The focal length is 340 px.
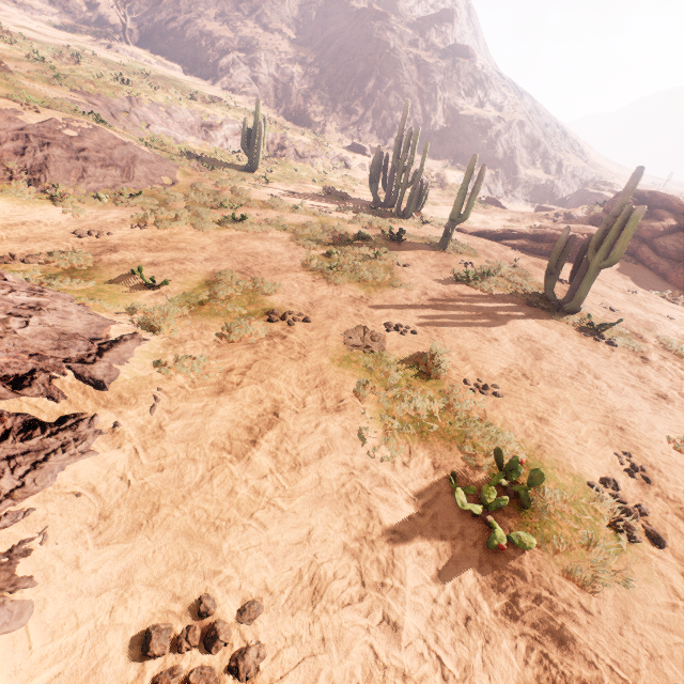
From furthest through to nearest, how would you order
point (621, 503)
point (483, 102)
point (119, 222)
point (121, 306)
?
1. point (483, 102)
2. point (119, 222)
3. point (121, 306)
4. point (621, 503)

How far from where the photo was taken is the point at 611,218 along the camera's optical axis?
9.07m

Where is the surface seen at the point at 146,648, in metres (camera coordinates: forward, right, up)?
(2.24, -1.28, -2.01)

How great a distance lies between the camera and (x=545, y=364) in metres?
7.00

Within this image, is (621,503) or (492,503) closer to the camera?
(492,503)

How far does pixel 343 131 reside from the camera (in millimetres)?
44125

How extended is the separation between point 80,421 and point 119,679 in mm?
2176

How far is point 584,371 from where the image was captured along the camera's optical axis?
23.0 ft

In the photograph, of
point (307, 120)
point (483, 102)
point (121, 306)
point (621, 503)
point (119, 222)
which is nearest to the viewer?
point (621, 503)

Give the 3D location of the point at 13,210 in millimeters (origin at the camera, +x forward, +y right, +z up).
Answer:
(9391, -9024, 3624)

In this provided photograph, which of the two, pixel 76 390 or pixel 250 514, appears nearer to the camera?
pixel 250 514

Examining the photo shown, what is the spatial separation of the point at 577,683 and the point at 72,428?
476 cm

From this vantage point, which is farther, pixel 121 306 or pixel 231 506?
pixel 121 306

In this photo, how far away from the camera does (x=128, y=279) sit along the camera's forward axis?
7.02m

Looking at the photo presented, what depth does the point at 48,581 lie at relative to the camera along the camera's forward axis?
2.39 m

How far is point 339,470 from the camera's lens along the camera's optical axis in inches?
151

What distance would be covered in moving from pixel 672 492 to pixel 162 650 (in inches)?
235

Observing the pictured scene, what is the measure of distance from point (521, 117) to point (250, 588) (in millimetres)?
63295

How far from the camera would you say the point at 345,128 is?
44.6 m

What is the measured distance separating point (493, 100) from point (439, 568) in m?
65.0

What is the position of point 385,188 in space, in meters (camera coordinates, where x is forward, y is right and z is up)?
(21.84, 2.76, 9.80)

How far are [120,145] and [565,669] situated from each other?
18504 millimetres

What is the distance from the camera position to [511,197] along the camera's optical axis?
1655 inches
